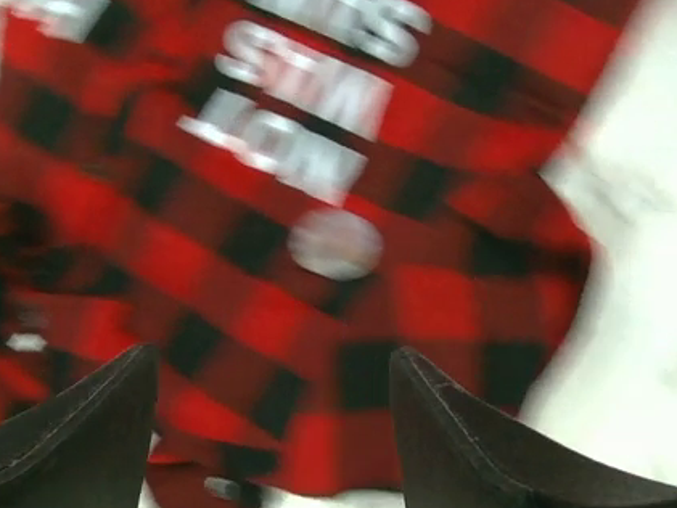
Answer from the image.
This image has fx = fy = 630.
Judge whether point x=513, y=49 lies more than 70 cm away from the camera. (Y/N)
N.
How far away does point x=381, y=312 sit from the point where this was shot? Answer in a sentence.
Point x=381, y=312 has a depth from the camera of 35.1 cm.
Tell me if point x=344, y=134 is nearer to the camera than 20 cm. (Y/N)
N.
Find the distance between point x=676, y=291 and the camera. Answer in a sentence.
Point x=676, y=291 appears at a camera distance of 35.6 cm.
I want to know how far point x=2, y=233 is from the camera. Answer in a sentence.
In this image, the depth of point x=2, y=233 is roughly 39.5 cm.
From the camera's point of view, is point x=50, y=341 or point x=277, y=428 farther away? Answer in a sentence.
Of point x=277, y=428 and point x=50, y=341, the camera is farther from point x=50, y=341.
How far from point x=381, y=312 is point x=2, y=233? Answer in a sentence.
The 3D distance between point x=2, y=233 and point x=381, y=312 comes to 25.0 cm.
